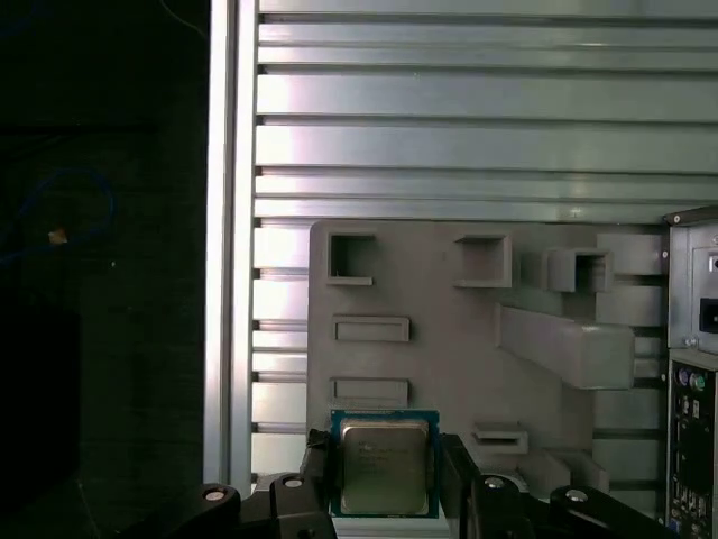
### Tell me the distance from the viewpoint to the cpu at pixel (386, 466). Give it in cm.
14.7

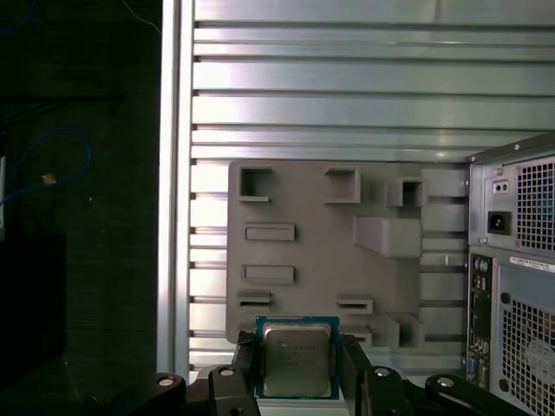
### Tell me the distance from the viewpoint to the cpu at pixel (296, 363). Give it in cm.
14.8

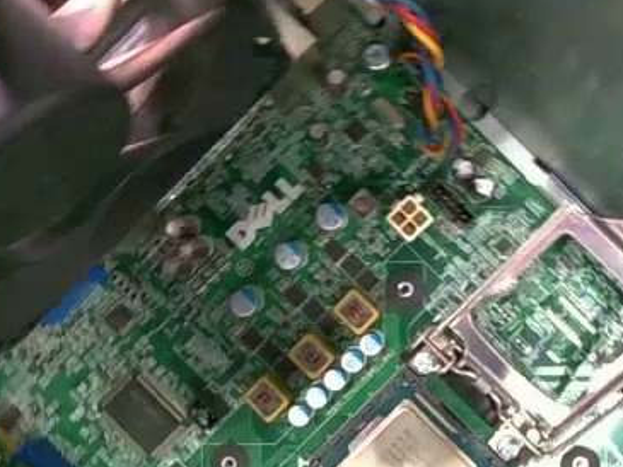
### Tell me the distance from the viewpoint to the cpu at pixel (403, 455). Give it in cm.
19.3

